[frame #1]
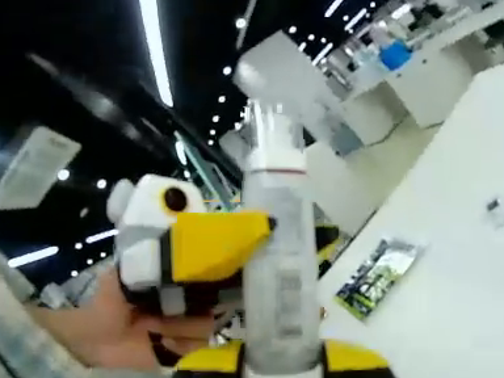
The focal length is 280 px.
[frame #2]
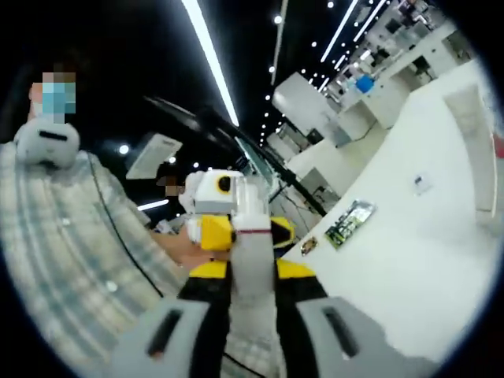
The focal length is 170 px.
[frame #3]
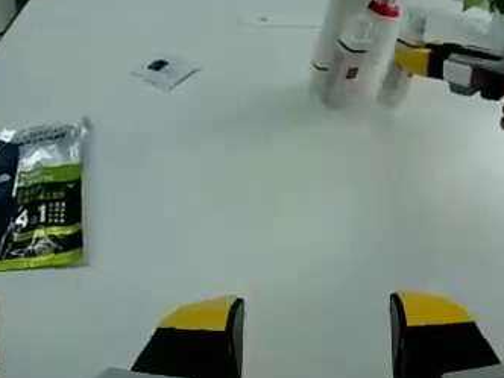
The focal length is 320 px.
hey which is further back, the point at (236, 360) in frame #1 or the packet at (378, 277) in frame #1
The packet at (378, 277) in frame #1 is the farther one.
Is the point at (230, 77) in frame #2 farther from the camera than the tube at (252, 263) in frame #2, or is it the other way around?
The more distant is the point at (230, 77) in frame #2.
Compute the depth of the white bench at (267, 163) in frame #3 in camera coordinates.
Roughly 1 foot from the viewpoint.
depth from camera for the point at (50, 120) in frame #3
Roughly 1 foot.
